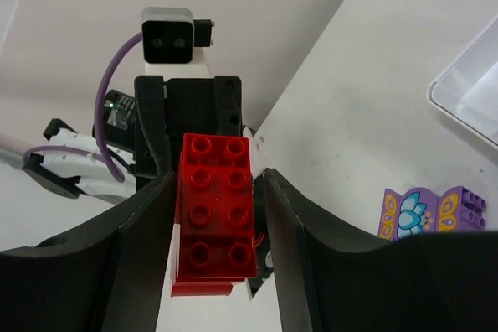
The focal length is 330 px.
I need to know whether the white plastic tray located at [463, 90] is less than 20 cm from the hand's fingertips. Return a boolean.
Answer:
False
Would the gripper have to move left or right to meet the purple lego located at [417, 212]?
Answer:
Right.
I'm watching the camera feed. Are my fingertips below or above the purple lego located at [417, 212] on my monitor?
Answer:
Above.
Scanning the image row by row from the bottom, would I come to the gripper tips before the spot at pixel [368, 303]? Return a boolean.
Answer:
False.
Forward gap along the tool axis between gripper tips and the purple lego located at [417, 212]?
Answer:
0.054 m.
